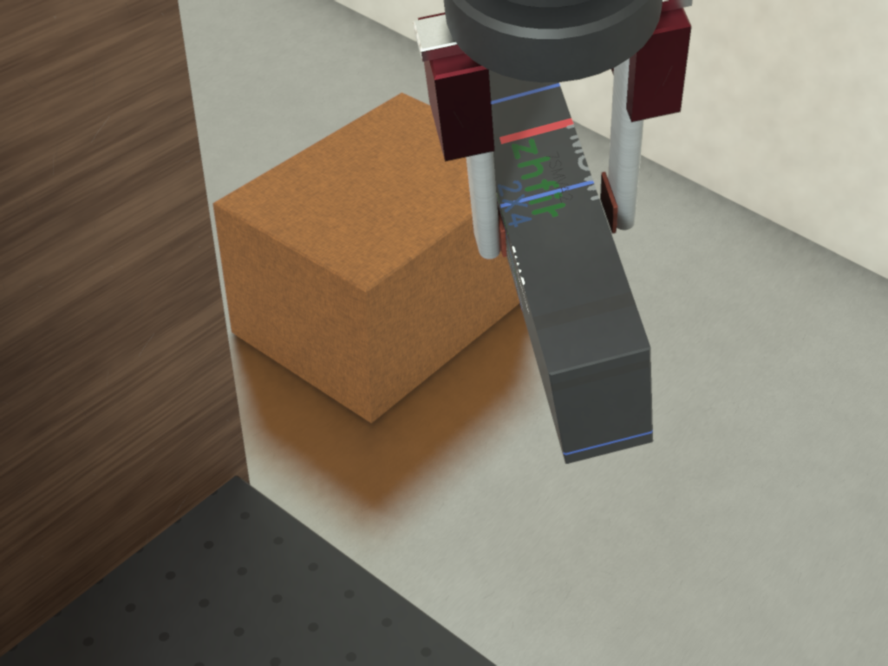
The spot at (244, 356) appears at a camera distance of 2.34 m.
Ranking the box at pixel (569, 275) and the spot at (620, 233) by depth, the farther comes out as the spot at (620, 233).
The spot at (649, 460) is at a depth of 2.15 m.
Measured from the camera, the closer of the spot at (605, 77) and the spot at (601, 31) is the spot at (601, 31).
The spot at (477, 641) is at a depth of 1.86 m.
